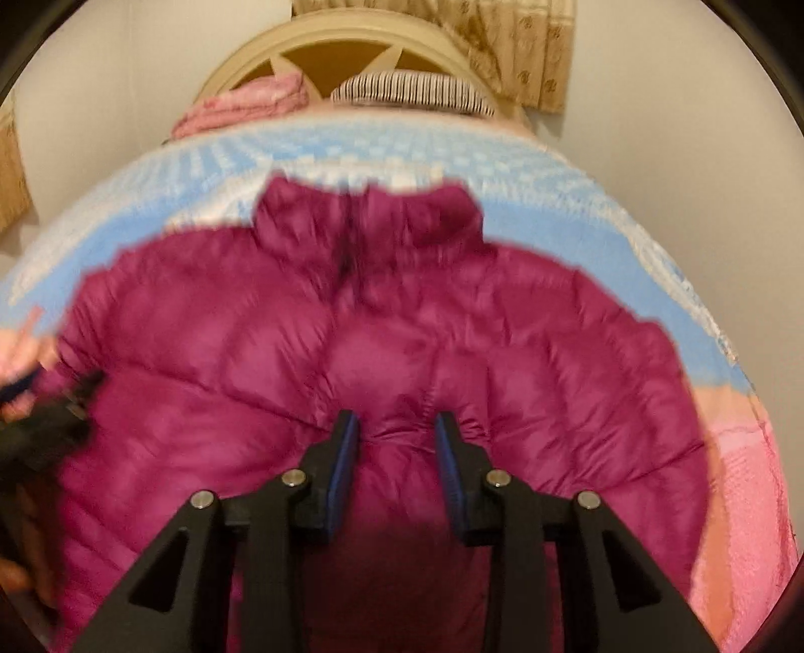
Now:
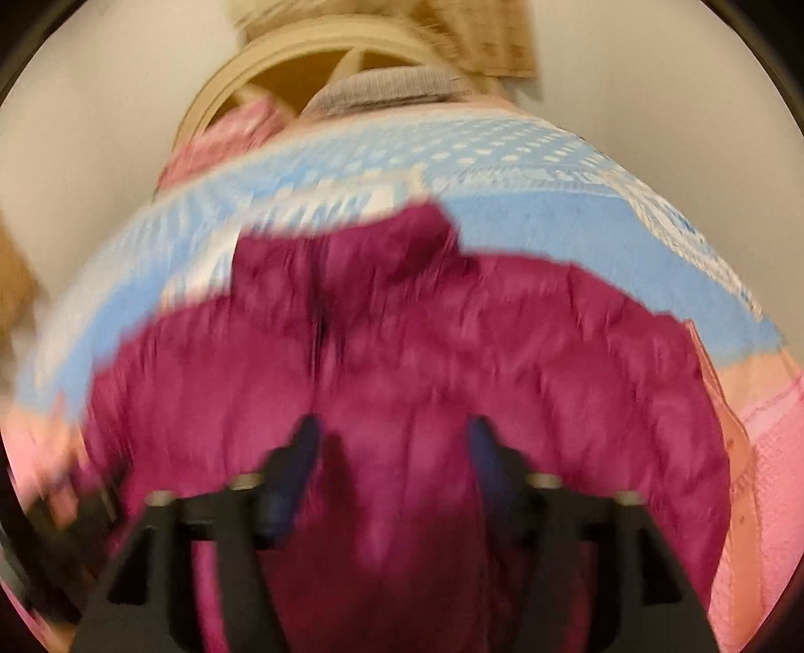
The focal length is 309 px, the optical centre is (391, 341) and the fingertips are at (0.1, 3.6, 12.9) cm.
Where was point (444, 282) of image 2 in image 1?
[462, 259]
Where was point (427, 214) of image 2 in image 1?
[458, 196]
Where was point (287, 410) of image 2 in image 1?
[300, 334]
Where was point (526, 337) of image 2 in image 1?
[533, 317]
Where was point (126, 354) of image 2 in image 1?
[124, 262]
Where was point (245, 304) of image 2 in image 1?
[263, 238]
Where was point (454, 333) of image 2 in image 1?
[469, 300]
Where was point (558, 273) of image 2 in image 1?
[564, 273]
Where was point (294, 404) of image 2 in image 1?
[308, 329]
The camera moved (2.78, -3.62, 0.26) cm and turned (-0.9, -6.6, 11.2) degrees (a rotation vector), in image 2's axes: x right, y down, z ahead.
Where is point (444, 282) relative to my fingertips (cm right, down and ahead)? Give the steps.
Match in image 1: (462, 259)
Lens distortion: too large to triangulate
Estimated depth ≈ 20.0 cm
Right of the camera = (x − centre x) × depth / focal length = (444 − 391) × 20.0 / 309 = 3.4 cm
Down from the camera = (y − centre y) × depth / focal length = (282 − 341) × 20.0 / 309 = -3.8 cm
From the fingertips = (right, down, depth) − fingertips = (3.4, -3.8, 20.0) − (0.1, 3.6, 12.9) = (3.3, -7.4, 7.1) cm
Between the fingers? no
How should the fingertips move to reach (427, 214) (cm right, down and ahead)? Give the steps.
Match in image 1: (458, 196)
Lens distortion: too large to triangulate
Estimated depth ≈ 19.5 cm
Right of the camera ≈ 2.4 cm
Down from the camera ≈ -8.6 cm
From the fingertips = (right, down, depth) − fingertips = (2.4, -8.6, 19.5) − (0.1, 3.6, 12.9) = (2.3, -12.2, 6.6) cm
Between the fingers? no
